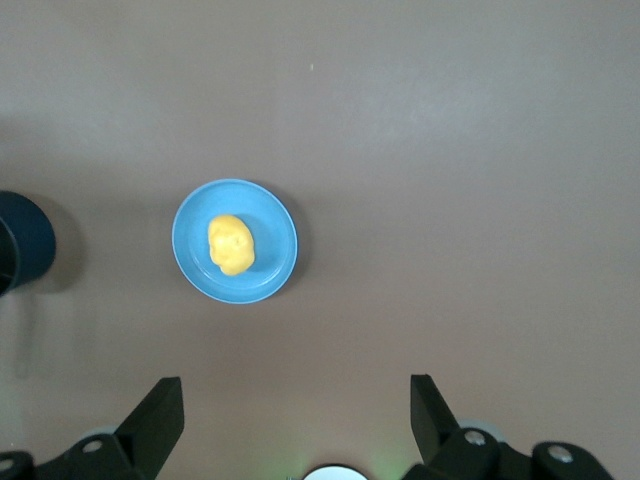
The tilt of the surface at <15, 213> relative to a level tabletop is 85°.
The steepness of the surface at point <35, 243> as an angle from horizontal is 84°.
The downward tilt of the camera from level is 76°.
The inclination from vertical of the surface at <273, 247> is 85°.
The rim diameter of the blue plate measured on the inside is 184 mm.
